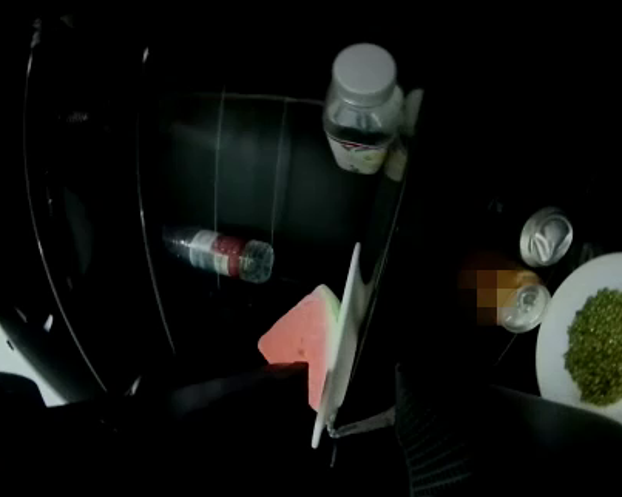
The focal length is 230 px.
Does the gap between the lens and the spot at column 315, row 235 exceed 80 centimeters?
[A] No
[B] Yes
[A] No
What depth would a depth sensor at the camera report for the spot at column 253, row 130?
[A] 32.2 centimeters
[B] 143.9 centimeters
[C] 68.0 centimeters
[A] 32.2 centimeters
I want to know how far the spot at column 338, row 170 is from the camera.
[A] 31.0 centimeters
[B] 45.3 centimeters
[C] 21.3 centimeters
[A] 31.0 centimeters
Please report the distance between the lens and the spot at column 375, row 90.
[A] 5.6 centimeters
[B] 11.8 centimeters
[B] 11.8 centimeters
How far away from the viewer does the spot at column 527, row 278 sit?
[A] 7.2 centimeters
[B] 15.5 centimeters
[B] 15.5 centimeters
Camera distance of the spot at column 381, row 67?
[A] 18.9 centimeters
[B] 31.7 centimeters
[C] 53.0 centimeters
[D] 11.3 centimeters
[D] 11.3 centimeters
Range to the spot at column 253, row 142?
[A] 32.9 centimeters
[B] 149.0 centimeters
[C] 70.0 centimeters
[A] 32.9 centimeters
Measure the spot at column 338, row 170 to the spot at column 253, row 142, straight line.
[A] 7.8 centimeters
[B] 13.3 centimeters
[B] 13.3 centimeters
